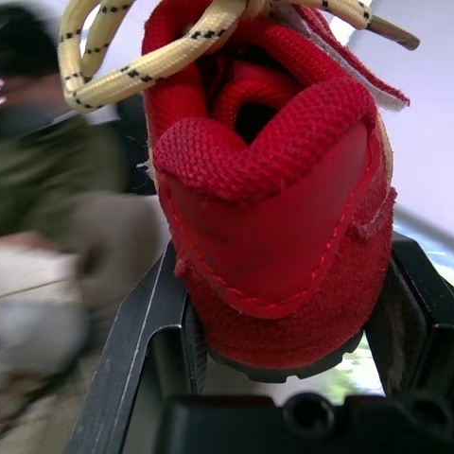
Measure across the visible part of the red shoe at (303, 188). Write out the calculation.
Physical size ≈ 3.9 cm
Edges: (166, 213), (388, 173)
Size in the image = √((388 − 166)² + (213 − 173)²) = 226 px
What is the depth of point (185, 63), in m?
0.063
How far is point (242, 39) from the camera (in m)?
0.068
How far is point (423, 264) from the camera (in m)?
0.075
